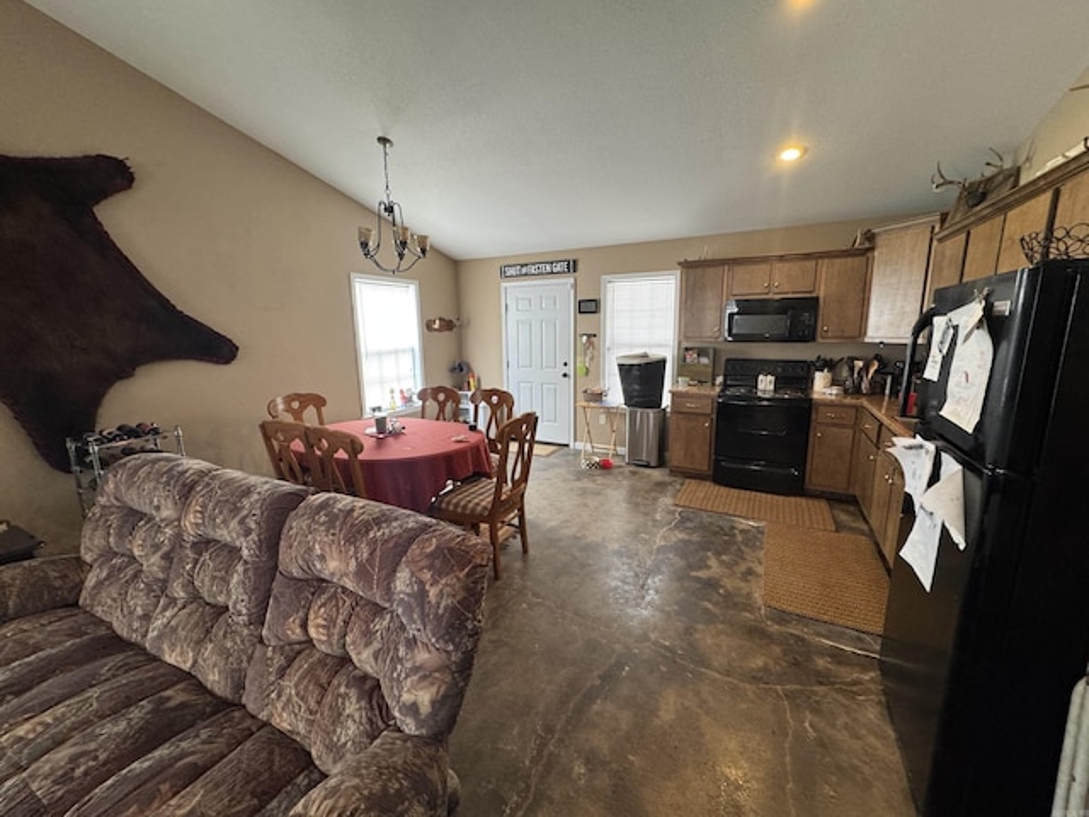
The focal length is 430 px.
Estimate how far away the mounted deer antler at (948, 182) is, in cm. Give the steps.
Endpoints: (935, 167), (965, 186)
Physical size ≈ 23.2 cm
Size in pixels = √((965 − 935)² + (186 − 167)²) = 36 px
Distance = focal length × physical size ÷ size in pixels = 430 × 23.2 ÷ 36 = 277.1 cm
